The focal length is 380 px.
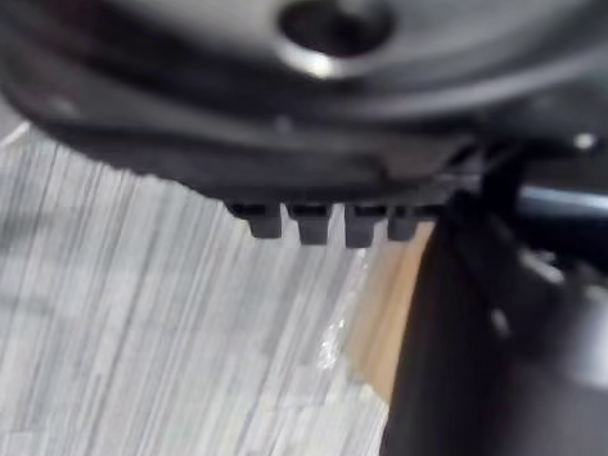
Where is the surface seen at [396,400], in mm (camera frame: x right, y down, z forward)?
(19, 36, 78)

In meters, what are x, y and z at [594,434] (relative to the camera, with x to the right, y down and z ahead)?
(0.035, 0.025, 0.042)

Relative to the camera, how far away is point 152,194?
2.248 ft

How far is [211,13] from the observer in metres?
0.05

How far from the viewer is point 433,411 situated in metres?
0.06

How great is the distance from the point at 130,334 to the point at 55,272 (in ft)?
0.58

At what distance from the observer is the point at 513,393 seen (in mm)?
46

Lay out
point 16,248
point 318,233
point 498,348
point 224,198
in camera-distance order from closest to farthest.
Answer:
point 498,348, point 224,198, point 318,233, point 16,248

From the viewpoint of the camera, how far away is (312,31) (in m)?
0.05

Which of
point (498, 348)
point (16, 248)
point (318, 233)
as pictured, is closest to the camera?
point (498, 348)

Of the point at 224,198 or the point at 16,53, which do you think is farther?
the point at 224,198

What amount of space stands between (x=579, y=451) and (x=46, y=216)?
72.3 cm

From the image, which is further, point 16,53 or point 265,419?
point 265,419

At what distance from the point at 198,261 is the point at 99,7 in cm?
74.1

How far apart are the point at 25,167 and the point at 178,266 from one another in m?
0.27

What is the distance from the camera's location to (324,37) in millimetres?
51

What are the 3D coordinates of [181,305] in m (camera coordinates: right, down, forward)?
(-0.239, 0.153, 0.780)

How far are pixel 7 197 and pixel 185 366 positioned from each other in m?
0.45

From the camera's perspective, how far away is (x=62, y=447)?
0.78 meters

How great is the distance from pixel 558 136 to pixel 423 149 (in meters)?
0.02

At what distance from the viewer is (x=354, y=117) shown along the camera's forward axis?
5.6cm

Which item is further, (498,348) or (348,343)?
(348,343)

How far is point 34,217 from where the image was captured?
62.2cm
